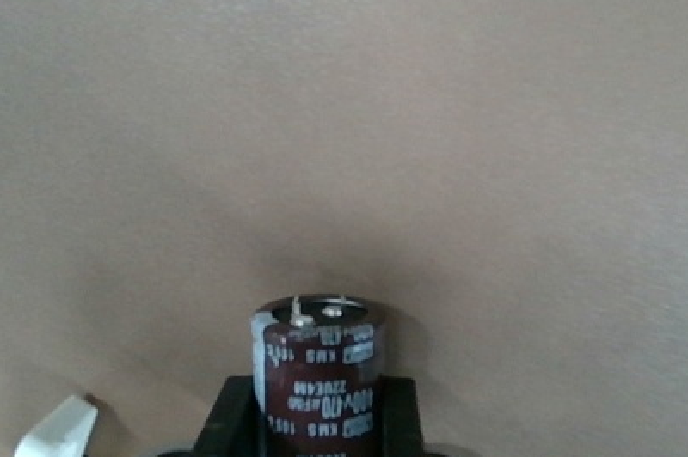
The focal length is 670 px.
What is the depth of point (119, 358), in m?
0.176
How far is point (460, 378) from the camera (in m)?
0.167
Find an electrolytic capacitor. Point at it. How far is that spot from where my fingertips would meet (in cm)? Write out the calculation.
Where the fingertips would meet: pixel (318, 439), depth ≈ 16.4 cm
Electrolytic capacitor: pixel (315, 413), depth ≈ 13.9 cm
Ahead = object depth - fingertip depth = 13.9 - 16.4 = -2.5 cm
Right of the fingertips ≈ 0.1 cm
Down from the fingertips ≈ -1.5 cm
Total distance = √(ahead² + right² + down²) = √((-2.5)² + 0.1² + (-1.5)²) = 2.9 cm
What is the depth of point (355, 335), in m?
0.141
